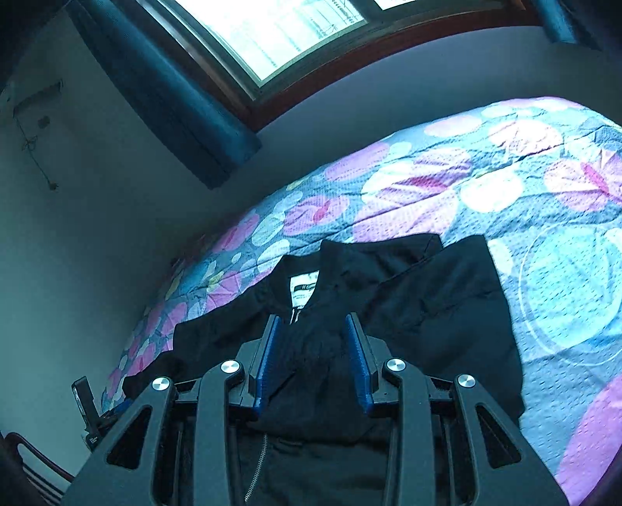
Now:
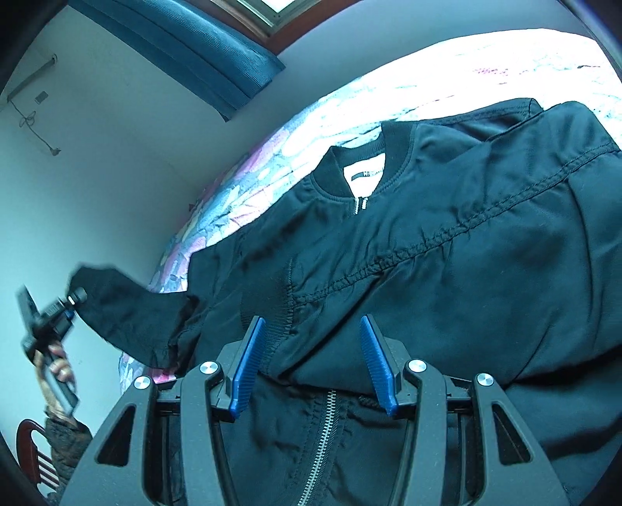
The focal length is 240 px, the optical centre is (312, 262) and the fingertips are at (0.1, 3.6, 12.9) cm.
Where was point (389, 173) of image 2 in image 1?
[318, 291]
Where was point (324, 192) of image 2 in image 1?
[274, 298]
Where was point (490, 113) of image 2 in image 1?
[398, 246]
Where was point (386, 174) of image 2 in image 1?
[316, 291]
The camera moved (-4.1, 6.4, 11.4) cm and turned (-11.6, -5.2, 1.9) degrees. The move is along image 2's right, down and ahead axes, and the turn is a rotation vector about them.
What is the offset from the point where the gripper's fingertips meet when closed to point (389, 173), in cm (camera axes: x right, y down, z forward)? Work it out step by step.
Same point in image 1: (318, 291)
Lens distortion: too large to triangulate
Estimated depth ≈ 22.8 cm
Right of the camera ≈ 8.0 cm
Down from the camera ≈ -9.2 cm
Offset = (right, down, depth) - fingertips = (8.0, -9.2, 22.8) - (0.1, 3.6, 12.9) = (7.9, -12.8, 9.9) cm
Is that point where the fingertips would close? no
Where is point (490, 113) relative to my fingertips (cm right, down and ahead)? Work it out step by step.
Same point in image 1: (398, 246)
Lens distortion: too large to triangulate
Estimated depth ≈ 15.5 cm
Right of the camera ≈ 18.0 cm
Down from the camera ≈ -15.1 cm
Offset = (right, down, depth) - fingertips = (18.0, -15.1, 15.5) - (0.1, 3.6, 12.9) = (17.9, -18.7, 2.6) cm
Is that point where the fingertips would close? no
